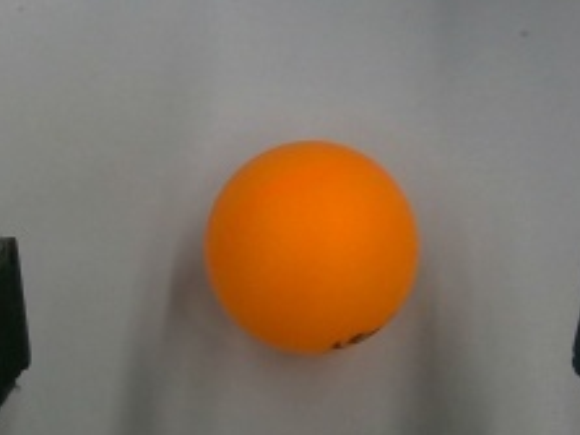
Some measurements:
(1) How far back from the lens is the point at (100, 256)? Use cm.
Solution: 13.2 centimeters, roughly.
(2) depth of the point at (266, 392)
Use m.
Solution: It's roughly 0.124 meters from the lens.
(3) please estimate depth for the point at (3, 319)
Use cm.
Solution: Estimated at 7.8 centimeters.
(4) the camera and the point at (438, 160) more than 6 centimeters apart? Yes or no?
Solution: yes
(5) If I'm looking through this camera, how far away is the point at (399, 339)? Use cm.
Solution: Roughly 12.8 centimeters.
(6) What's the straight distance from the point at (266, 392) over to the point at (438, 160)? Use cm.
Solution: 6.9 centimeters or so.
